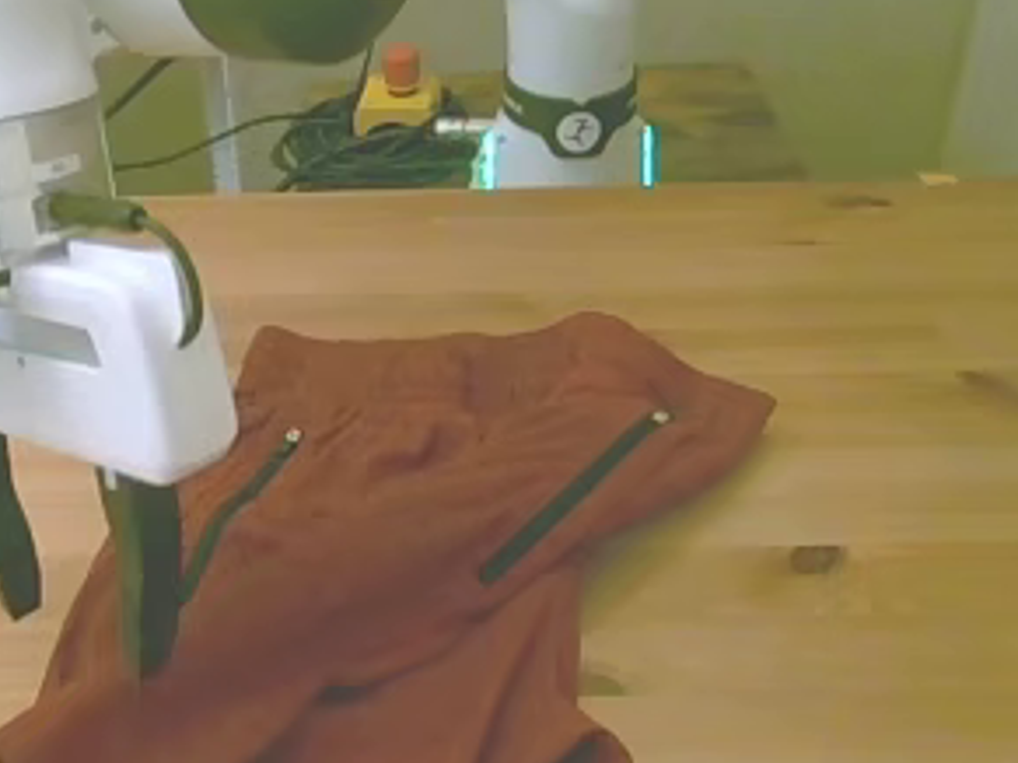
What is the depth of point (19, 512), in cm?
59.3
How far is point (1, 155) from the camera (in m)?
0.471
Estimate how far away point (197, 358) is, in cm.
47.1
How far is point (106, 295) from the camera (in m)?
0.455
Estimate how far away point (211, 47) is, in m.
0.510
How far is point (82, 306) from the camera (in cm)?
46.5
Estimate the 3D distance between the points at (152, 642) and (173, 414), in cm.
12.4
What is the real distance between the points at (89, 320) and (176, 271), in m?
0.037
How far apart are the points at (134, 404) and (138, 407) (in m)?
0.002
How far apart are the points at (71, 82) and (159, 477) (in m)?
0.141
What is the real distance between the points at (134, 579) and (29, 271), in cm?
12.5
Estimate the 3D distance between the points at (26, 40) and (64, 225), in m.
0.064
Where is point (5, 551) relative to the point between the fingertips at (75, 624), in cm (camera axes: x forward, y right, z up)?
1.7, -3.3, 2.7
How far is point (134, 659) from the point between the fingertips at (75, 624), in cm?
4.9
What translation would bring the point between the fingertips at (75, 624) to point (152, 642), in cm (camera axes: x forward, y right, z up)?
-3.3, 3.7, 0.1
